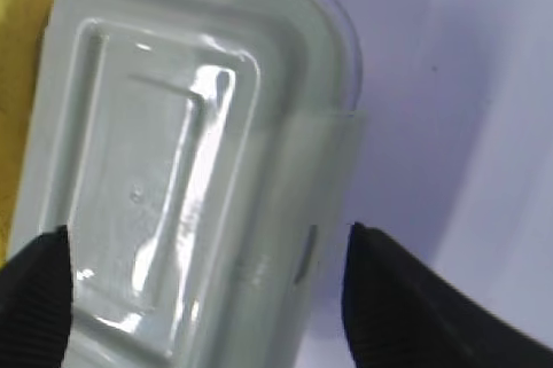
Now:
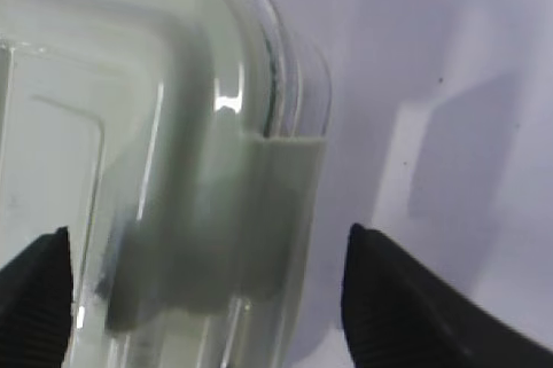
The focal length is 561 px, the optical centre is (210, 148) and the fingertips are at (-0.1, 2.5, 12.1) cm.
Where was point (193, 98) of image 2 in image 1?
[290, 83]
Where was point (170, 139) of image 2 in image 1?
[267, 115]
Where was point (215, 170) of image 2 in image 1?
[302, 139]
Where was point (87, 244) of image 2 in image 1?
[181, 195]
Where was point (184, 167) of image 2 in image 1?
[277, 137]
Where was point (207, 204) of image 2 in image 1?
[292, 166]
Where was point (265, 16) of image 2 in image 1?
[341, 21]
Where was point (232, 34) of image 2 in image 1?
[323, 35]
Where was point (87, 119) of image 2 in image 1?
[185, 97]
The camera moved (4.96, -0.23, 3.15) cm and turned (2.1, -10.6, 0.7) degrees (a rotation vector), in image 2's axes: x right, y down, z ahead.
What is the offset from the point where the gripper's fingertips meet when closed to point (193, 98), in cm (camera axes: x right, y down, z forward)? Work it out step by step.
Match in image 1: (290, 83)
Lens distortion: small
Corrected for the turn = (290, 83) rotated by (-2.1, 10.6, -0.7) degrees = (399, 100)
Disparity in x = 399 - 193 = 206 px
Pixels from centre = 399 - 210 = 189 px
Depth = (focal length · move right - pixels from centre · move ahead) / disparity = (561 · 4.96 - 189 · 3.15) / 206 = (2782.56 - 595.35) / 206 = 2187.21 / 206 = 10.6 cm
Right of the camera = (x - centre x) · depth / focal length = (193 - 210) · 10.6 / 561 = -0.3 cm
Down from the camera = (y - centre y) · depth / focal length = (98 - 148) · 10.6 / 561 = -0.9 cm
From the fingertips = (right, down, depth) - fingertips = (-0.3, -0.9, 10.6) - (-0.1, 2.5, 12.1) = (-0.2, -3.4, -1.5) cm
Between the fingers? no
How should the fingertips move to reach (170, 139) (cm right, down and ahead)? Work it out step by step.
Match in image 1: (267, 115)
Lens distortion: small
Corrected for the turn = (267, 115) rotated by (-2.1, 10.6, -0.7) degrees = (375, 133)
Disparity in x = 375 - 170 = 205 px
Pixels from centre = 375 - 210 = 165 px
Depth = (focal length · move right - pixels from centre · move ahead) / disparity = (561 · 4.96 - 165 · 3.15) / 205 = (2782.56 - 519.75) / 205 = 2262.81 / 205 = 11.0 cm
Right of the camera = (x - centre x) · depth / focal length = (170 - 210) · 11.0 / 561 = -0.8 cm
Down from the camera = (y - centre y) · depth / focal length = (139 - 148) · 11.0 / 561 = -0.2 cm
From the fingertips = (right, down, depth) - fingertips = (-0.8, -0.2, 11.0) - (-0.1, 2.5, 12.1) = (-0.7, -2.7, -1.1) cm
Between the fingers? no
